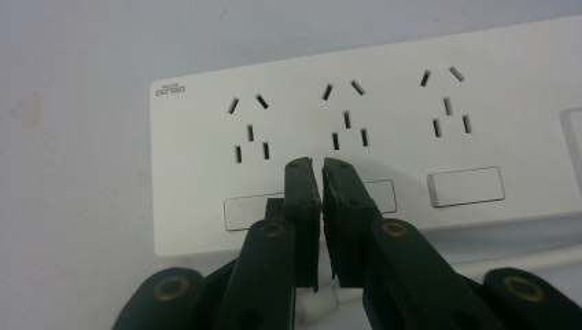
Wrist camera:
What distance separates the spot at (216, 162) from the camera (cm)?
Estimated at 13.6 centimetres.
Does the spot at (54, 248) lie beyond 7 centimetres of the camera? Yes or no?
yes
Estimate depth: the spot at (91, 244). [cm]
It's about 16.2 centimetres away.
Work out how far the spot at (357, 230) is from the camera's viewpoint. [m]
The spot at (357, 230) sits about 0.073 metres away.
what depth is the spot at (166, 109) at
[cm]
That's 14.3 centimetres.
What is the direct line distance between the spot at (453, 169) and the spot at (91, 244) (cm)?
Best guess: 18.6 centimetres.
